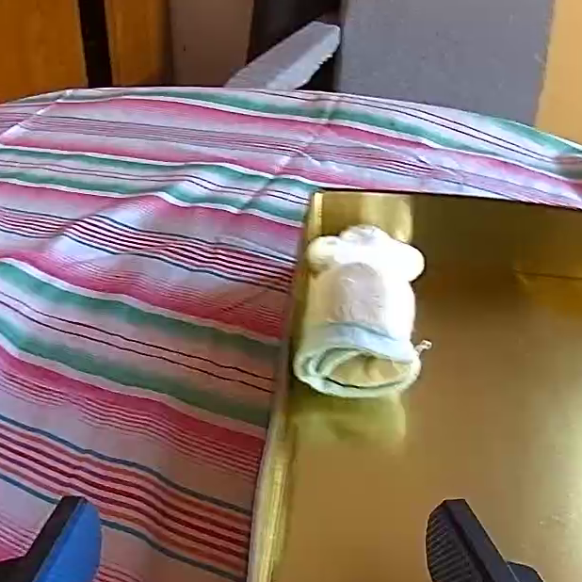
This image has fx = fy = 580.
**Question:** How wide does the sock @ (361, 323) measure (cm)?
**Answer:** Approximately 5.4 cm.

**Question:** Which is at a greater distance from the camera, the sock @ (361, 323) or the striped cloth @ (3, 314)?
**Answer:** The striped cloth.

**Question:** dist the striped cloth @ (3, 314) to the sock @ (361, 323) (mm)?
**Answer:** Approximately 209 mm.

